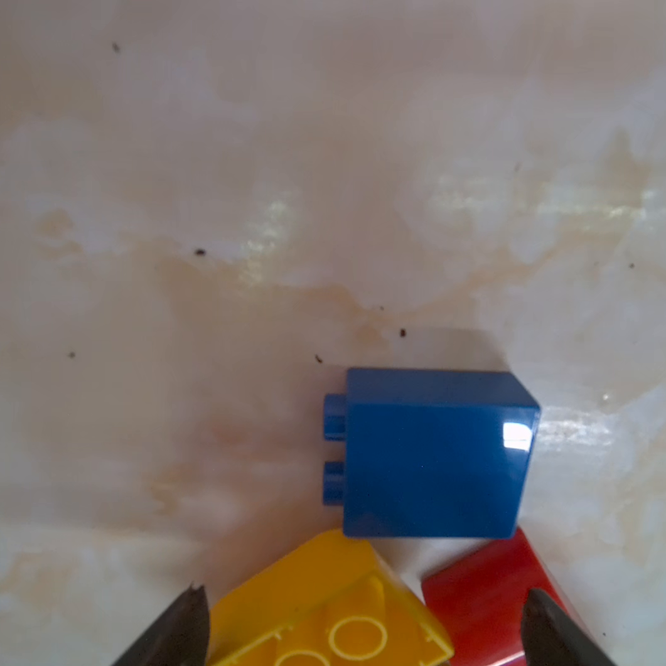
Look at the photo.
Q: Viewing this photo on a small screen that starts at the top and scrolls down, which of the yellow lego brick seen at (324, 634) or the small glossy blue plastic brick seen at (437, 432) comes into view first?
A: the small glossy blue plastic brick
B: the yellow lego brick
A: A
Q: In a swap of the small glossy blue plastic brick seen at (437, 432) and the yellow lego brick seen at (324, 634), is the yellow lego brick seen at (324, 634)'s trip across the image toward the left or right?
A: left
B: right
A: B
Q: Suppose the yellow lego brick seen at (324, 634) is dragged straight away from the small glossy blue plastic brick seen at (437, 432). Which way does it move in the camera's view, right or left?
A: right
B: left
A: B
